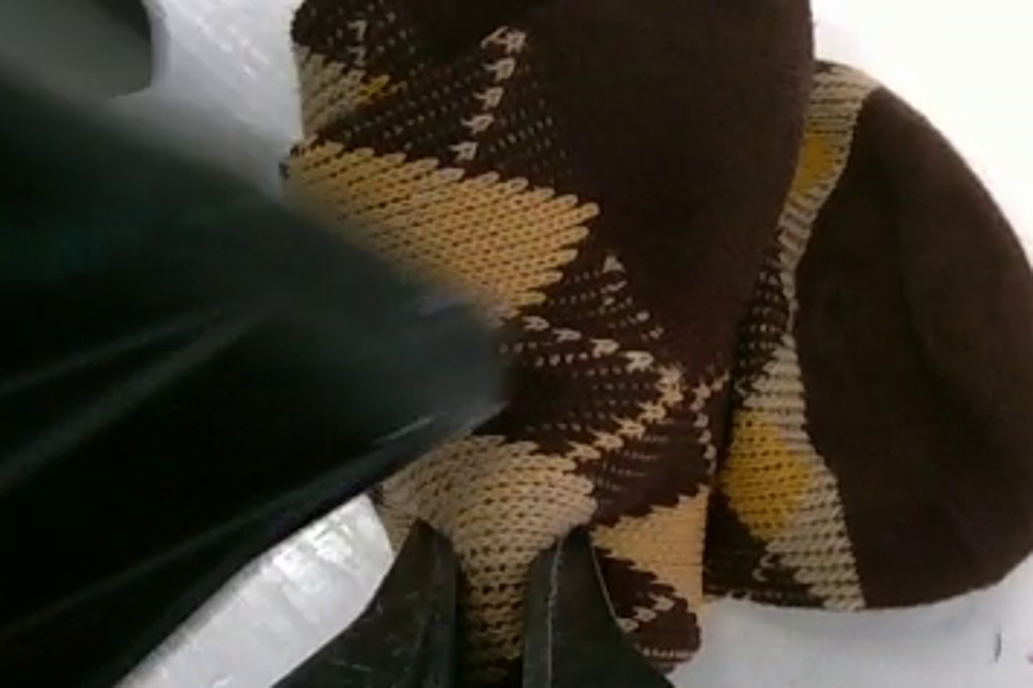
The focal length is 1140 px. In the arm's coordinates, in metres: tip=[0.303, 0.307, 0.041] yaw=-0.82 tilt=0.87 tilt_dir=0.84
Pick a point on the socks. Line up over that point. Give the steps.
Socks: pixel (755, 268)
Where the gripper would land: (538, 519)
Error right in the picture ~ 0.032 m
Error up in the picture ~ 0.036 m
Picture right, in the arm's axes = (cos(yaw), sin(yaw)) = (cos(-0.82), sin(-0.82)) = (0.682, -0.731)
Picture up, in the arm's axes = (-sin(yaw), cos(yaw)) = (0.731, 0.682)
Move = error right * picture right + error up * picture up = 0.032 * (0.682, -0.731) + 0.036 * (0.731, 0.682) = (0.048, 0.001) m
New position = tip + move = (0.303, 0.307) + (0.048, 0.001) = (0.351, 0.308) m
Length of the move = sqrt(0.048**2 + 0.001**2) = 0.048 m
Lined up before moving (within 0.02 m)? 0.048 >= 0.02, so no
